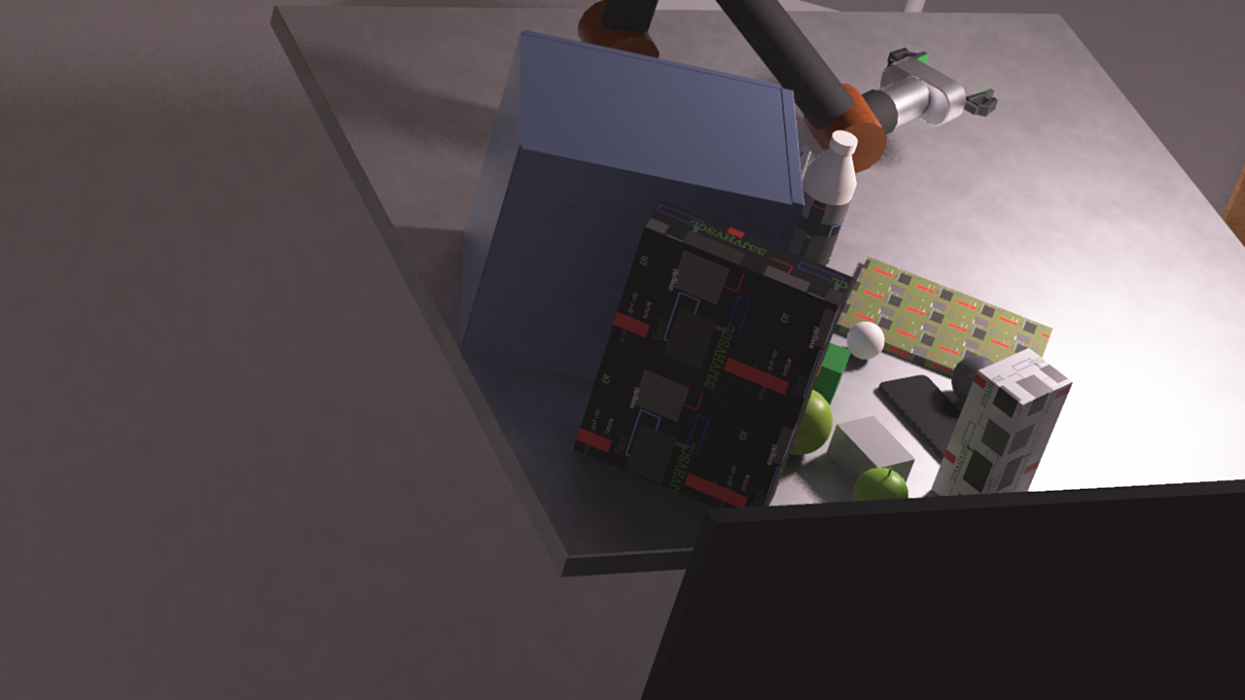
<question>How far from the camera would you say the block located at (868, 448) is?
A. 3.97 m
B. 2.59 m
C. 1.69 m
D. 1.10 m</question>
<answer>A</answer>
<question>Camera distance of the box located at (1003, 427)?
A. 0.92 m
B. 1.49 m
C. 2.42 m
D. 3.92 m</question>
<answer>D</answer>
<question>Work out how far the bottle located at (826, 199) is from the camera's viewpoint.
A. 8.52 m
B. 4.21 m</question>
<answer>B</answer>
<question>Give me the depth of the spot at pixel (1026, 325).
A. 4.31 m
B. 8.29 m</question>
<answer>A</answer>
